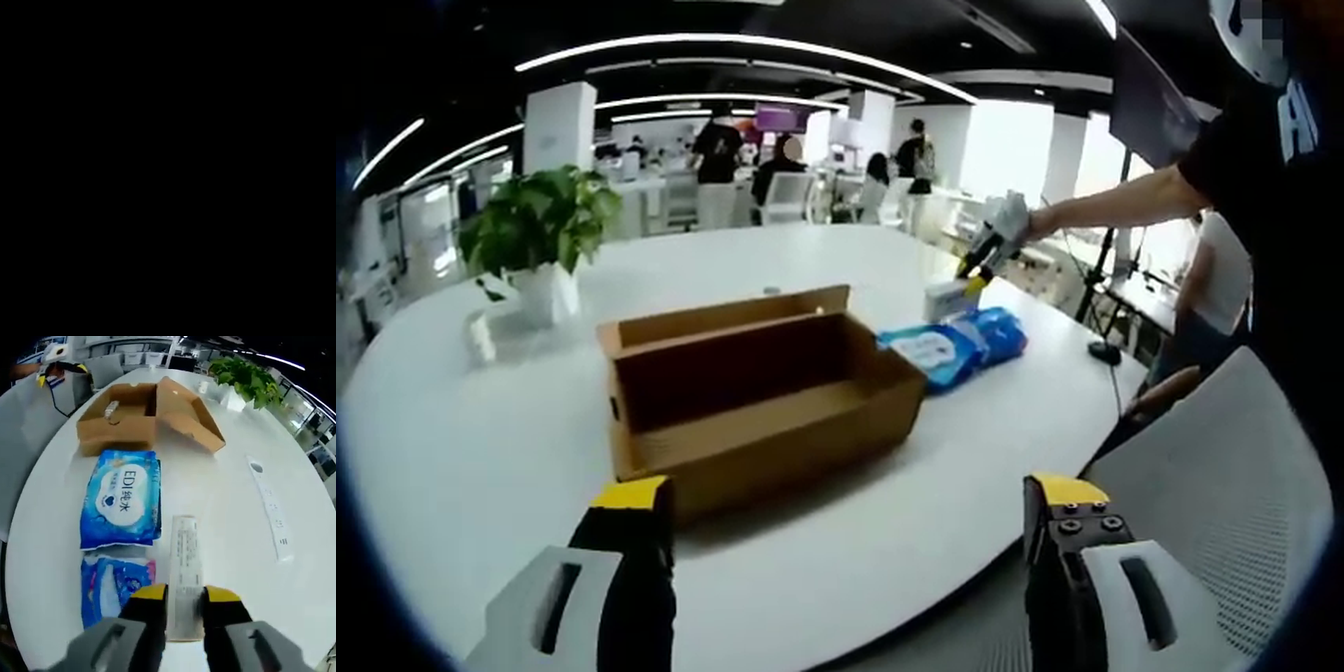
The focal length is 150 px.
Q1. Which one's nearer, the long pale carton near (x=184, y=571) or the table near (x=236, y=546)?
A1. long pale carton

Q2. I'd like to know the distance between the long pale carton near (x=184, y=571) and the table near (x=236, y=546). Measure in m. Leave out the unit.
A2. 0.159

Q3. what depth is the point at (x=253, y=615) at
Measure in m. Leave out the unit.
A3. 0.162

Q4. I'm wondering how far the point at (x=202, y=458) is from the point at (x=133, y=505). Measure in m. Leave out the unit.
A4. 0.205

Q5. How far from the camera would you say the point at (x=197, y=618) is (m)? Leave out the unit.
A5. 0.078

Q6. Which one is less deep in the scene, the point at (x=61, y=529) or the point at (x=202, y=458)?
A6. point at (x=61, y=529)

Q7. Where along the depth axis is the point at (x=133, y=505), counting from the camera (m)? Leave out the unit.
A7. 0.202

